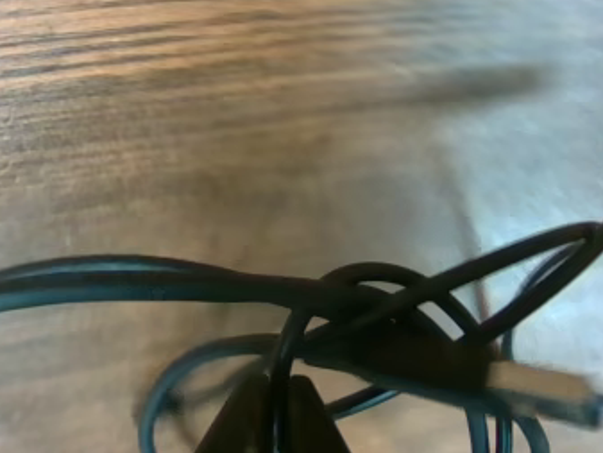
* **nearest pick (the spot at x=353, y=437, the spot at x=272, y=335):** the spot at x=272, y=335
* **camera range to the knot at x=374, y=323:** 12.9 centimetres
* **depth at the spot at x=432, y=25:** 14.2 centimetres
